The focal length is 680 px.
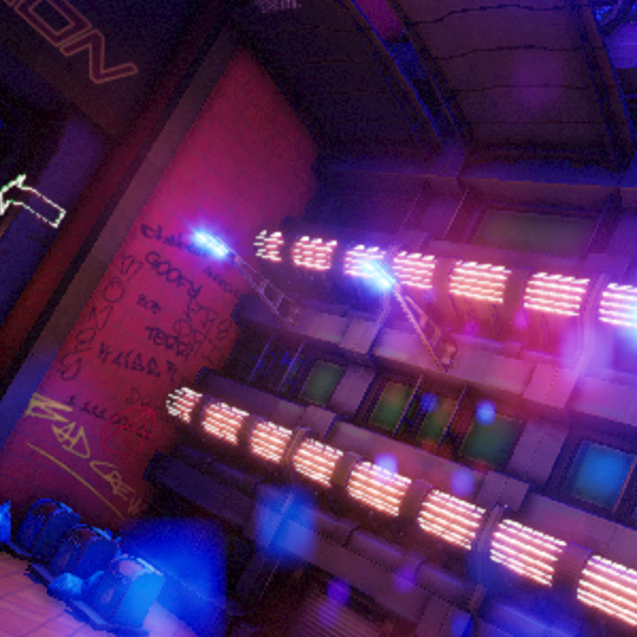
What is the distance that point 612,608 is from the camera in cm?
901

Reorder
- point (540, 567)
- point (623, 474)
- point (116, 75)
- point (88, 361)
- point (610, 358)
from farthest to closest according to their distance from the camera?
point (116, 75) > point (88, 361) > point (610, 358) > point (623, 474) > point (540, 567)

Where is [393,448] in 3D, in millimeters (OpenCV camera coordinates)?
(1547, 2673, 13616)

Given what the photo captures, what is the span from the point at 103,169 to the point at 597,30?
11.8 m

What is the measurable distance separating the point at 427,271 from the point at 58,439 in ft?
29.9

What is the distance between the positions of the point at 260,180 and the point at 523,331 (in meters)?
8.66

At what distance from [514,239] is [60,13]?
11.1 meters

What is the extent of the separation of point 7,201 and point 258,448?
893 centimetres

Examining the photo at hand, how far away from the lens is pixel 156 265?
17.5 meters

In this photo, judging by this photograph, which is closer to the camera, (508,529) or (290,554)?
(508,529)

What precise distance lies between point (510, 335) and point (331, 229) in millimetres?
6343

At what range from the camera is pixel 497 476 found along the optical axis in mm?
11660

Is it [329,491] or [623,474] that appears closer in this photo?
[623,474]

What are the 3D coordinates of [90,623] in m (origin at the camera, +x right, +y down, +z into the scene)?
(-3.89, 5.34, 12.00)

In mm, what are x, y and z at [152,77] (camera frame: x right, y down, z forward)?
(-3801, -5651, 19033)

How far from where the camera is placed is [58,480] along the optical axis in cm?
1659

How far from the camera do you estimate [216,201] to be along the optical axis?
18303 millimetres

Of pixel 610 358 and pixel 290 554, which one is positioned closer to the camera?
pixel 610 358

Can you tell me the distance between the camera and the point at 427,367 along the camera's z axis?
46.4ft

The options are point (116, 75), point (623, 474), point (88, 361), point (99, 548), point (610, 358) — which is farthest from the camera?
point (116, 75)

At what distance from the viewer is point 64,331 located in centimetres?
1614

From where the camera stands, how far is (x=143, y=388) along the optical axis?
17.7 m

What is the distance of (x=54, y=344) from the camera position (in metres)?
16.0
